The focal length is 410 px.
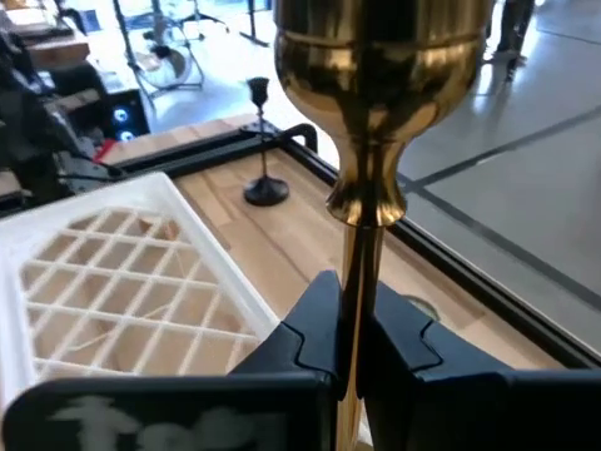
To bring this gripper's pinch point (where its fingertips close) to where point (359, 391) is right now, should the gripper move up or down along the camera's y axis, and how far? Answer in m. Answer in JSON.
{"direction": "down", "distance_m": 0.018}

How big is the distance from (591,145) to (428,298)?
2.777 m

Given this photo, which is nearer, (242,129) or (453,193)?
(242,129)

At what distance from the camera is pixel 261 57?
12.544 feet

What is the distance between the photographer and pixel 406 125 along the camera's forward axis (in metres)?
0.066

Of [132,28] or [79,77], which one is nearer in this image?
[79,77]

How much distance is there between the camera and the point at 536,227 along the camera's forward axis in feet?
6.340

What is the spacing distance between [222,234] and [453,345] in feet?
1.611

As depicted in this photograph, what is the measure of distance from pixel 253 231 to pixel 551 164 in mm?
2434

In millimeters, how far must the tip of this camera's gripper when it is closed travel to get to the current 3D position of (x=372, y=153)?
50

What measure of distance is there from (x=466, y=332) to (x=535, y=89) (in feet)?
11.870

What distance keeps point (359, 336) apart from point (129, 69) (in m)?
3.720

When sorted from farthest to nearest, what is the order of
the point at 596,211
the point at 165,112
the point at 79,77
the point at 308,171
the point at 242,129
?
the point at 165,112
the point at 596,211
the point at 242,129
the point at 308,171
the point at 79,77

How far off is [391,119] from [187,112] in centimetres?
299.8

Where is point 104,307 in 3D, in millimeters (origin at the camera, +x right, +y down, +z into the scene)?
(-128, 54, 271)

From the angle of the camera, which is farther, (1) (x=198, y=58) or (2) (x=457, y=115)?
(1) (x=198, y=58)

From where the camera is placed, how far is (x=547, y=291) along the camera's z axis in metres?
1.611

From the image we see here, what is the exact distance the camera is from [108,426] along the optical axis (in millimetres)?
35

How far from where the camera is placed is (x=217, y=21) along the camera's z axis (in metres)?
4.231

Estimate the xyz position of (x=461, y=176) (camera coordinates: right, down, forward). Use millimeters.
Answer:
(921, -283, 2312)

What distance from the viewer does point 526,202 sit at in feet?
6.865

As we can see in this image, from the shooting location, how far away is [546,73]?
11.774 feet

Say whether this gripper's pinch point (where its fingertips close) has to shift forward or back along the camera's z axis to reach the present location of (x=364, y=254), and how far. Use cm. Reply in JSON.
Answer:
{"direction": "back", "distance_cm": 3.2}

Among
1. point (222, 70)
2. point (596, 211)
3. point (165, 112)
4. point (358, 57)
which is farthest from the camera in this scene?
point (222, 70)

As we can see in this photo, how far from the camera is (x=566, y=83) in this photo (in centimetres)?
339.2

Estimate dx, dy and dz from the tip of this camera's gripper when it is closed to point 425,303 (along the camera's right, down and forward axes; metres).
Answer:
(0.114, 0.063, 0.310)

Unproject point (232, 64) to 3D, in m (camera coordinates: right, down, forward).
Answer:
(-0.607, -1.436, 3.662)
